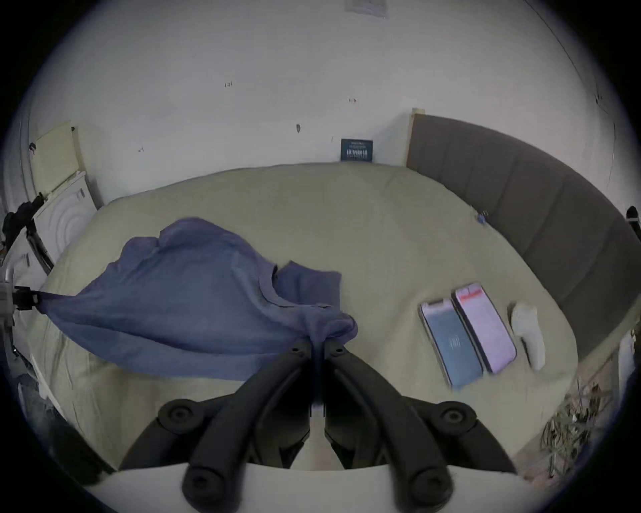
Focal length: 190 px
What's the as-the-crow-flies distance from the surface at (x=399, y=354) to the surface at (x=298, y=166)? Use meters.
~0.846 m
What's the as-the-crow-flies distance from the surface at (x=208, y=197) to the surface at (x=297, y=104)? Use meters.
~0.619 m
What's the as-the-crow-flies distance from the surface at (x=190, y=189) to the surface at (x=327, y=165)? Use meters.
~0.635 m
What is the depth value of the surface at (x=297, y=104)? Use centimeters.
~72.6 cm
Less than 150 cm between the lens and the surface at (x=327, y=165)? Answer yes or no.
yes
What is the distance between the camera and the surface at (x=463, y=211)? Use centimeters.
~44.9 cm
